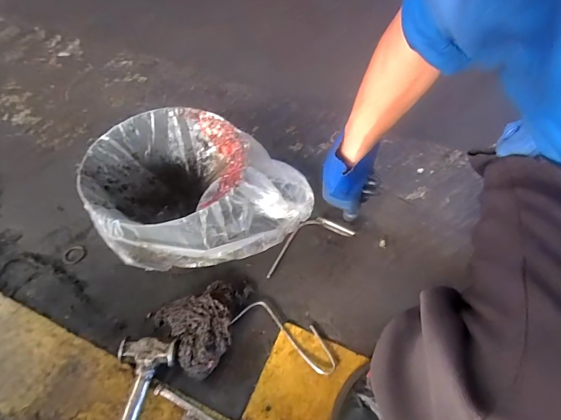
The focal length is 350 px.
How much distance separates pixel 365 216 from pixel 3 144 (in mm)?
925

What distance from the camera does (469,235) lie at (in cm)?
73.3

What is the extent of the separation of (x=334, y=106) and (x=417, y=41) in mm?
619

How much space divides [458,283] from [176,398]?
54.9 centimetres

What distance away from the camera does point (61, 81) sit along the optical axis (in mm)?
1061

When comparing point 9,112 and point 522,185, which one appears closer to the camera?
point 522,185

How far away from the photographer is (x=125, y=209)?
2.256ft

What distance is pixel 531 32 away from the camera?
0.223 metres

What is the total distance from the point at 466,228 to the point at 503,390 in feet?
2.227

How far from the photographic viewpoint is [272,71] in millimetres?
1305

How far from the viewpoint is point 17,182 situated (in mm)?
858

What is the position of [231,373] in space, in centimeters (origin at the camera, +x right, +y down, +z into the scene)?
(-8.3, 28.2, 60.4)

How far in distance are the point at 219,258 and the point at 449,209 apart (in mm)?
526

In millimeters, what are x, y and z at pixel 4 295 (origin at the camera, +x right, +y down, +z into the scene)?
(-519, 161, 684)

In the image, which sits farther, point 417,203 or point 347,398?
point 417,203

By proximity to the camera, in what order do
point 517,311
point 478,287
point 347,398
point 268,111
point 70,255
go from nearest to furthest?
point 517,311 < point 478,287 < point 347,398 < point 70,255 < point 268,111

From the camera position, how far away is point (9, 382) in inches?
23.32

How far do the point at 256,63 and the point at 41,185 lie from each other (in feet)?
2.521

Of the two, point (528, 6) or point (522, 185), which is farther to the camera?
point (522, 185)

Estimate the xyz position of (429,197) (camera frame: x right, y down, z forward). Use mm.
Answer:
(354, -31, 799)

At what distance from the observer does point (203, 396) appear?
0.587 meters

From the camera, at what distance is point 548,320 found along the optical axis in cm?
15.8

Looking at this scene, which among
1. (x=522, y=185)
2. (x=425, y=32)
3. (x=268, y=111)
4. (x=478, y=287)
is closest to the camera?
(x=478, y=287)
